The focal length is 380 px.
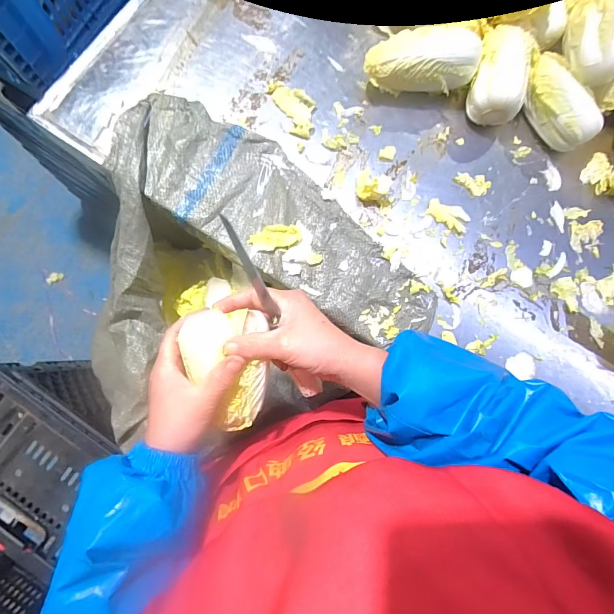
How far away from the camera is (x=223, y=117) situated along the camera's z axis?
50.8 cm

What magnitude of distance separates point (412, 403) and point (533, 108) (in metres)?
0.461

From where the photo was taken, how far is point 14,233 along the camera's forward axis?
116.1 cm

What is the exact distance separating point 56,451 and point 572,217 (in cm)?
89.1

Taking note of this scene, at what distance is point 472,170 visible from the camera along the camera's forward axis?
0.535 meters

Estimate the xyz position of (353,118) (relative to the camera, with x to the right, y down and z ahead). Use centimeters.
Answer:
(6.4, -26.3, 52.7)

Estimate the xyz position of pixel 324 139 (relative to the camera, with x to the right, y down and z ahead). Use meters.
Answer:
(0.024, -0.229, 0.517)

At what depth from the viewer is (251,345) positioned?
1.114ft

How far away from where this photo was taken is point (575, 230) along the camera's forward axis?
53.5 cm

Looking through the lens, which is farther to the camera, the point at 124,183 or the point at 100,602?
the point at 124,183

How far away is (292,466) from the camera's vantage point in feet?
1.144

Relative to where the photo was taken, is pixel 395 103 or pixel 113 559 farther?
pixel 395 103

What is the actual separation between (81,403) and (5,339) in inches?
26.11

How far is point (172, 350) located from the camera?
0.359 m

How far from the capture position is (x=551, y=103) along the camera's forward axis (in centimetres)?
49.8

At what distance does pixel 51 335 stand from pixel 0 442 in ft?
2.049

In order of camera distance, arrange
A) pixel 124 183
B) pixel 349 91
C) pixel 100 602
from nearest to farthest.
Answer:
pixel 100 602
pixel 124 183
pixel 349 91

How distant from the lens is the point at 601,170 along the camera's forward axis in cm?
53.7

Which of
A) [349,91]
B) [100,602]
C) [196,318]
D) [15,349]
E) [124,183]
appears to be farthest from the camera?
[15,349]

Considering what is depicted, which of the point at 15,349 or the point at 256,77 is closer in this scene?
the point at 256,77

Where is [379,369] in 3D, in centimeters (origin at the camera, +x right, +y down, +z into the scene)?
(6.2, 5.4, 32.5)

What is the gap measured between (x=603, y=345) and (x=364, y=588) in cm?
51.8

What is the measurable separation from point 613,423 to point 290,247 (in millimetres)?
366
